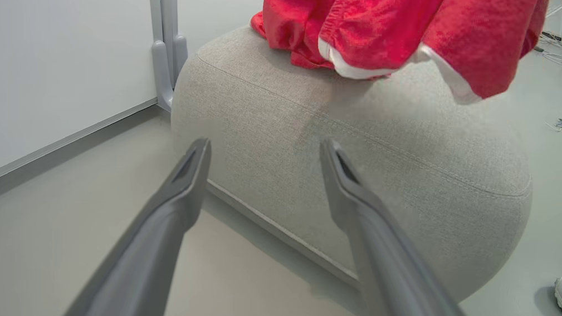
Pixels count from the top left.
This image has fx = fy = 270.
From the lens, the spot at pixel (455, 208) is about 33.3 cm away.
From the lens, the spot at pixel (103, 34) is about 51.4 cm away.
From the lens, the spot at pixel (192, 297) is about 47.5 cm away.
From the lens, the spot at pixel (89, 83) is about 54.3 cm away.
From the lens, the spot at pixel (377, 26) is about 23.6 cm away.
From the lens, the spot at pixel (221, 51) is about 42.7 cm away.
